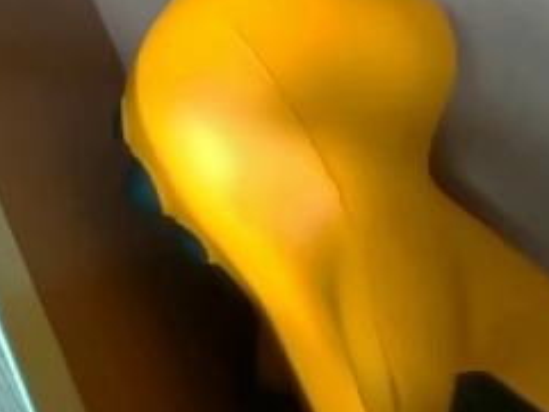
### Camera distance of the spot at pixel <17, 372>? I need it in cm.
I'd say 11.4 cm.

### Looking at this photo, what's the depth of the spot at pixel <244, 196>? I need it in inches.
Roughly 4.5 in from the viewpoint.

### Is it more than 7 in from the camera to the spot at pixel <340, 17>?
No

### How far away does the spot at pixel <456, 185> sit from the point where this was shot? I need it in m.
I'd say 0.186 m.

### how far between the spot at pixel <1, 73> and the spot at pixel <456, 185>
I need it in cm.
Somewhere around 11.0 cm.

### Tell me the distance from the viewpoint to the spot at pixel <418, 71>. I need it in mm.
130 mm, roughly.

